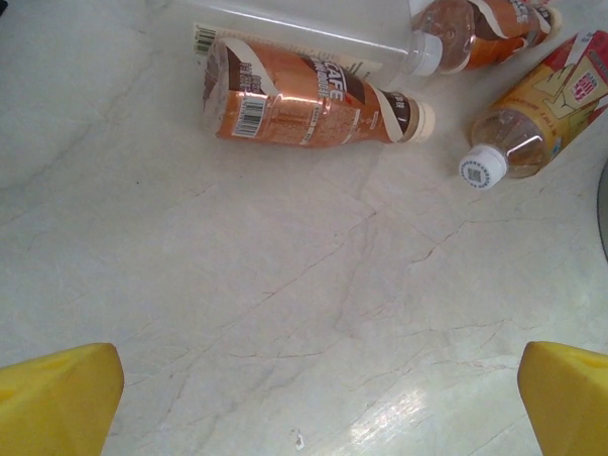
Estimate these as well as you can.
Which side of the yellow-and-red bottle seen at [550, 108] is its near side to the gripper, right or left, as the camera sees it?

left

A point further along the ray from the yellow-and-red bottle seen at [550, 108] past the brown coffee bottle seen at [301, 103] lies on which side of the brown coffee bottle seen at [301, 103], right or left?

left

